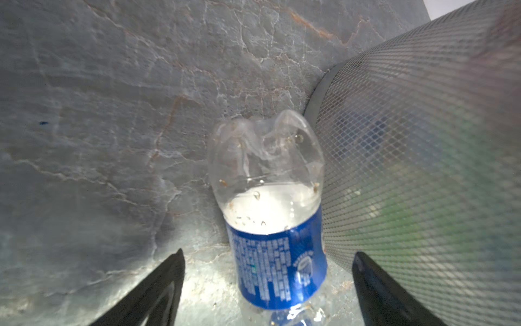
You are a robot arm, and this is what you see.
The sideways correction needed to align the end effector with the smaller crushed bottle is 0.3cm right.
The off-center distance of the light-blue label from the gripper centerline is 0.9cm right.
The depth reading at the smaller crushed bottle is 8.4cm.
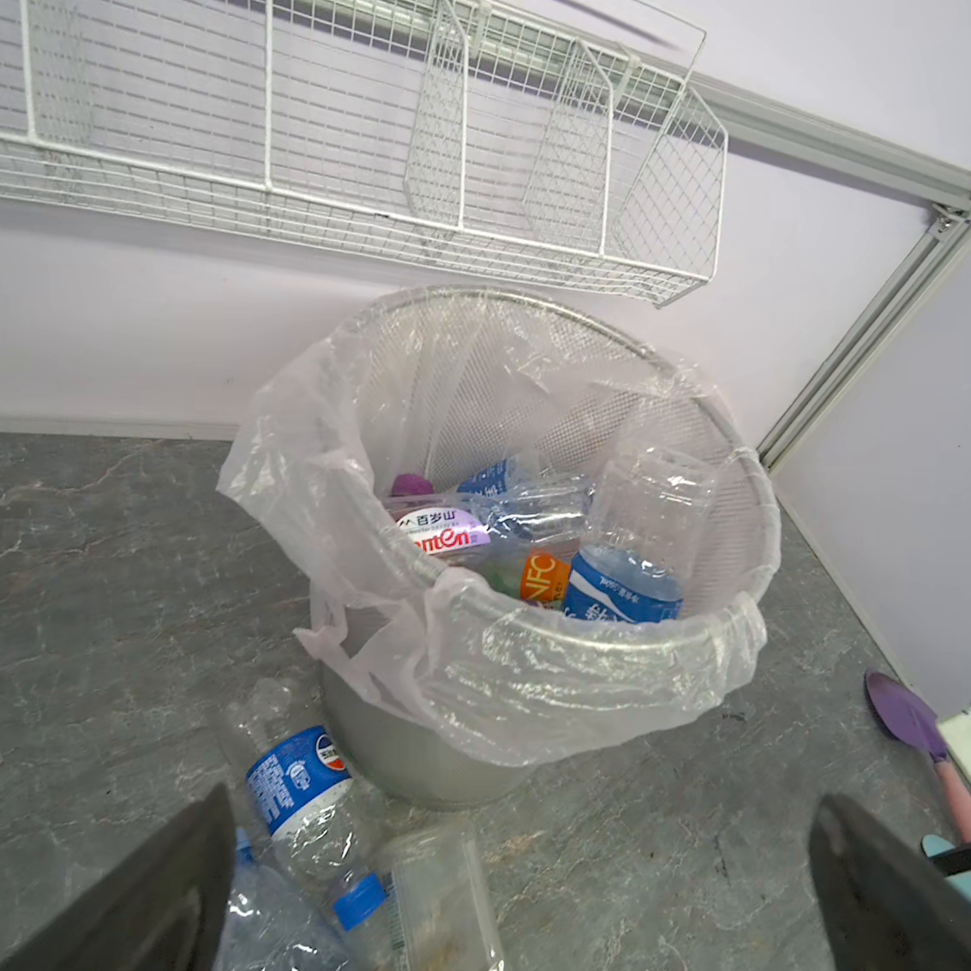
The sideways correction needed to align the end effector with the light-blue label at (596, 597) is 5.6cm right.
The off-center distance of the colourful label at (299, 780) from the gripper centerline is 13.1cm left.
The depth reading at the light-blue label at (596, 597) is 33.9cm.
